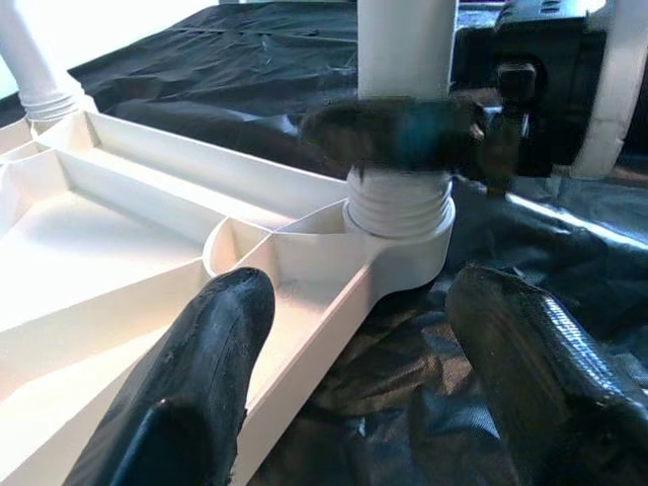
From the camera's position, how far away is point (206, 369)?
0.06 m

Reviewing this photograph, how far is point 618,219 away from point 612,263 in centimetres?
3.8

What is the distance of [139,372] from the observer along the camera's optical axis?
2.52 inches

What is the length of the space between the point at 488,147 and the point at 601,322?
10.3 centimetres

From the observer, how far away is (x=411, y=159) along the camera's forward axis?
161 mm

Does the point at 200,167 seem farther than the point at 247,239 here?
Yes

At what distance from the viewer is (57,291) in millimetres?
225

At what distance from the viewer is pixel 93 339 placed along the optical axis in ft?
0.61

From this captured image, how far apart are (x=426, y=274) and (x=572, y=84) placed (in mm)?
106

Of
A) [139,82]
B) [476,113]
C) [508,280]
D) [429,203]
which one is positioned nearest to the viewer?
[508,280]

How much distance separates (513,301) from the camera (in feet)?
0.24

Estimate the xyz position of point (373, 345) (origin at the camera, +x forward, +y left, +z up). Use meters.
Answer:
(0.193, -0.021, -0.047)

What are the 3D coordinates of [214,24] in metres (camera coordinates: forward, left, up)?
(0.635, 0.175, 0.338)

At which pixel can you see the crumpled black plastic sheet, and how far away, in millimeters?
[404,390], 175 millimeters

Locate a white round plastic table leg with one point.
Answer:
(404, 51)

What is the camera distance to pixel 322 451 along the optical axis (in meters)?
0.16

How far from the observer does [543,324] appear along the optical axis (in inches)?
2.66

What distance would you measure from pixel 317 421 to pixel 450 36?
0.522 feet

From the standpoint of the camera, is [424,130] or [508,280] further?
[424,130]
